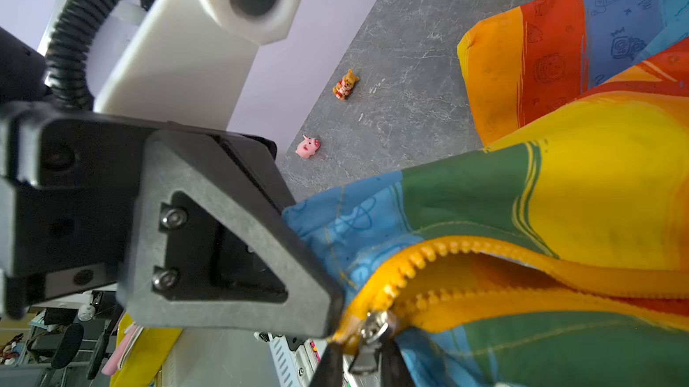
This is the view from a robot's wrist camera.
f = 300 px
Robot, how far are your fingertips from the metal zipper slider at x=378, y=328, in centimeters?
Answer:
approximately 2.0 centimeters
